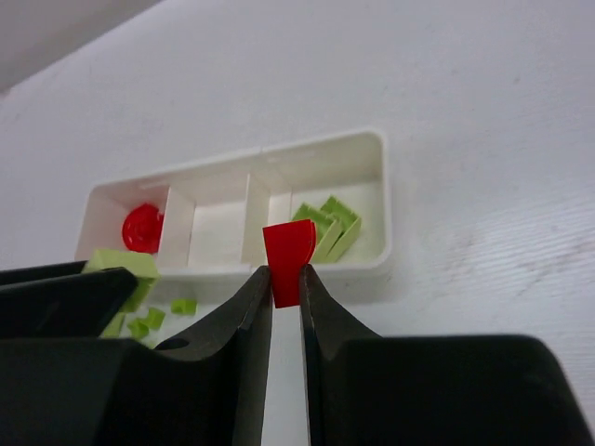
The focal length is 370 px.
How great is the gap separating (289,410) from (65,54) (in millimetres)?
677

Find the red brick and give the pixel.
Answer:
[288,259]

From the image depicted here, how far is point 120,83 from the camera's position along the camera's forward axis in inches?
20.11

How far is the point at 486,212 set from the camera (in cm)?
25.9

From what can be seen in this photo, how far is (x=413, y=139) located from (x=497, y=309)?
0.144m

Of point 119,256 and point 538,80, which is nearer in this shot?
point 119,256

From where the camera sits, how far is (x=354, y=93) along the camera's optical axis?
1.106 ft

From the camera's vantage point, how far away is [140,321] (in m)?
0.347

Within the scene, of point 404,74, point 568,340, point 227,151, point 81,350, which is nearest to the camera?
point 81,350

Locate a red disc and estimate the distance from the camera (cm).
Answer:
(141, 227), 36.8 cm

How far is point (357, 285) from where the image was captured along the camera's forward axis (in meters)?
0.282

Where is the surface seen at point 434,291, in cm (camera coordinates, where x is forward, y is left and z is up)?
(25.8, -9.5, -4.6)

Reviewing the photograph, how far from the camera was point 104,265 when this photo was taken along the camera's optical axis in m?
0.179

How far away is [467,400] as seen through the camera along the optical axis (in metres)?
0.030

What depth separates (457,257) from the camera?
0.258 m

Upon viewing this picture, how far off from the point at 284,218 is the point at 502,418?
11.68 inches

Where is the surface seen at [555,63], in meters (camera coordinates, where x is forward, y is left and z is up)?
(0.270, -0.190, 0.120)

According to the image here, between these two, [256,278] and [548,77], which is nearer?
[256,278]

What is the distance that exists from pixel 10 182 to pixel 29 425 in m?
0.680
